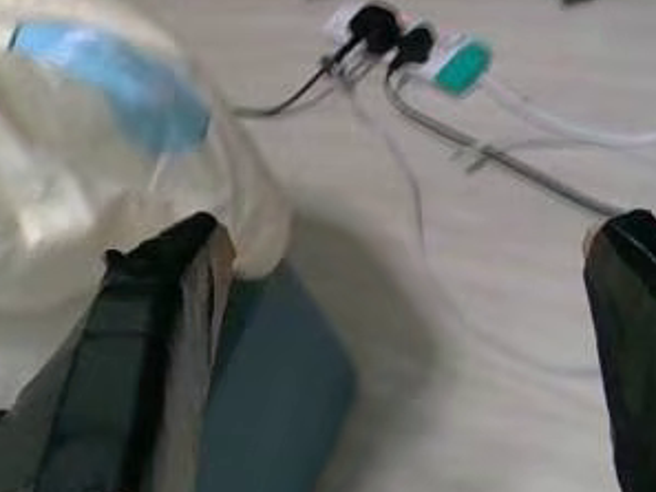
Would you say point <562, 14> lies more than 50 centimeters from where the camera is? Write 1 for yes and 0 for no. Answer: 1
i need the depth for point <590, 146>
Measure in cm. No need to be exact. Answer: 75 centimeters
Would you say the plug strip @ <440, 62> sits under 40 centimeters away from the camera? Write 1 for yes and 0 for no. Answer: 0
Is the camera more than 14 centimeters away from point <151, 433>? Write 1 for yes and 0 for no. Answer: 0
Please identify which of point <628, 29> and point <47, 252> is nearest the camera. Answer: Point <47, 252>
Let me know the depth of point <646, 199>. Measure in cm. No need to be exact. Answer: 71 centimeters
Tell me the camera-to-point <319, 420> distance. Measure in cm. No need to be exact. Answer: 65 centimeters
